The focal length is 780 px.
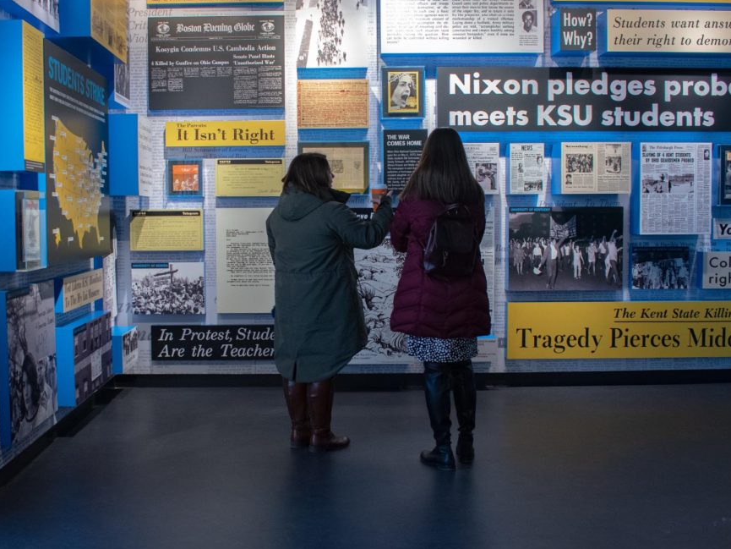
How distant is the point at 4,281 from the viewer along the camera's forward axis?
333 centimetres

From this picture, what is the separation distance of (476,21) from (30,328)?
325 cm

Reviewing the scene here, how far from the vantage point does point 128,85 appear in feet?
16.5

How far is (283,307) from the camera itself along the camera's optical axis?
366 centimetres

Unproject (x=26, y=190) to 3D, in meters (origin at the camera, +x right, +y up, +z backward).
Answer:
(-1.47, 0.36, -3.37)

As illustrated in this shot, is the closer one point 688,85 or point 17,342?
point 17,342

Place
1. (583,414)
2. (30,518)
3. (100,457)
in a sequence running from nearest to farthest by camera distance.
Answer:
(30,518), (100,457), (583,414)

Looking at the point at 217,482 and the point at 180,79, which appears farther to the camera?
the point at 180,79

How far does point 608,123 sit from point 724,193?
0.89 meters

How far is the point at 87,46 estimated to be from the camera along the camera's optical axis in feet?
13.6

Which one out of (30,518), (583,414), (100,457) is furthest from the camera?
(583,414)

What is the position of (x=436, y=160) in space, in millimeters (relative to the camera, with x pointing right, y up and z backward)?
(303, 487, -3329)

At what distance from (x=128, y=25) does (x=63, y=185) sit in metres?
1.70

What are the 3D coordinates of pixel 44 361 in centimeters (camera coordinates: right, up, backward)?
(-150, -41, -365)

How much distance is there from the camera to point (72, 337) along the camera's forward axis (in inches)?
152

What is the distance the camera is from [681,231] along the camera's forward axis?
5.08m

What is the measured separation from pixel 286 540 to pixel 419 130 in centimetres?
302

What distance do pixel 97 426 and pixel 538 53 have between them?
3502mm

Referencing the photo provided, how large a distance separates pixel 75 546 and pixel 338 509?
95 cm

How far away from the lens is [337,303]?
3.60 m

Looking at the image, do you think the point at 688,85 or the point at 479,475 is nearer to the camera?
the point at 479,475

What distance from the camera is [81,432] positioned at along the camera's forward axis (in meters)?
4.09

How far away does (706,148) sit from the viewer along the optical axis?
5112 millimetres
